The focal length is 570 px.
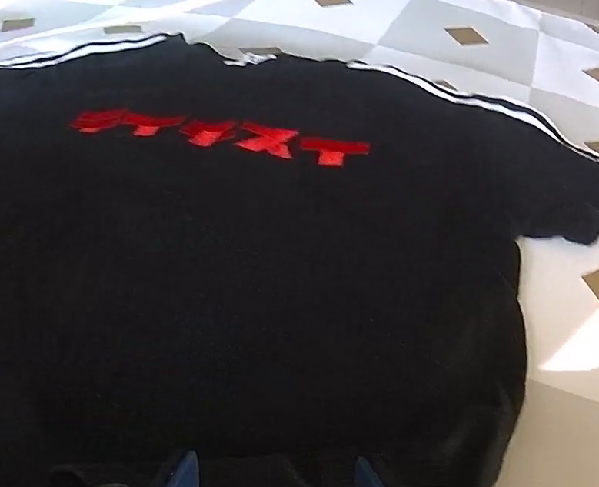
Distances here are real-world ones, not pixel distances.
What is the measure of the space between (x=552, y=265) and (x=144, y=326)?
0.243 m

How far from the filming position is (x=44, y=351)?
26.6cm

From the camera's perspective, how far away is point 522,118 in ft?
1.433

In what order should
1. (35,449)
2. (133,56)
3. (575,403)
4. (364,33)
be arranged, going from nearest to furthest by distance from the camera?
(35,449) < (575,403) < (133,56) < (364,33)

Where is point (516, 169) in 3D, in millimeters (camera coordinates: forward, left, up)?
(385, -153, 56)

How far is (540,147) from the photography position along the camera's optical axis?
40.9 cm

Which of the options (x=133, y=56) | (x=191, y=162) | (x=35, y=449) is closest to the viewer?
(x=35, y=449)

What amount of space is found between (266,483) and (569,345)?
0.182 meters

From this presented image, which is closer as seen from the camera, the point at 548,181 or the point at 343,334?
the point at 343,334

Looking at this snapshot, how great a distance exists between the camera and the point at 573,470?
237mm

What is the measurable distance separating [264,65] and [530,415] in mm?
347

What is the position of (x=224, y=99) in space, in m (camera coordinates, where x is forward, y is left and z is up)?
(0.431, 0.057, 0.112)

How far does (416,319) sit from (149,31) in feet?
1.497

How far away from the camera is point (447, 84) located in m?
0.507

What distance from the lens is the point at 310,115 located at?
1.371 ft

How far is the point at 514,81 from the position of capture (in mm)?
542

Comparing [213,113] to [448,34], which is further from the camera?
[448,34]

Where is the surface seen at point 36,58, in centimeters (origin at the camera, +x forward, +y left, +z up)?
(50.1, 25.3, 19.0)

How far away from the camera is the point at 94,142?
1.273 ft

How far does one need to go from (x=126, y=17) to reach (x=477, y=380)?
0.587 meters

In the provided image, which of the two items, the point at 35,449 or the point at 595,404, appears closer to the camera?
the point at 35,449

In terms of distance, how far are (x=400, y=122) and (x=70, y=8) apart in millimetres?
512

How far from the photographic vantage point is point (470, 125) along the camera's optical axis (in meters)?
0.420
